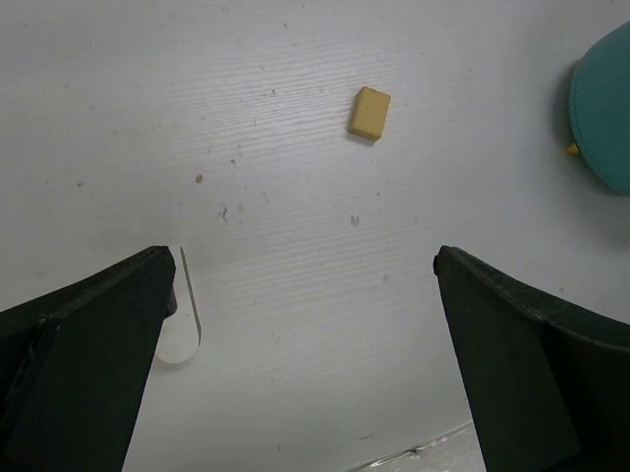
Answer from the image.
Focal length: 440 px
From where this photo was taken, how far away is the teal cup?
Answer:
approx. 296 mm
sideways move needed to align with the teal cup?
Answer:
213 mm to the right
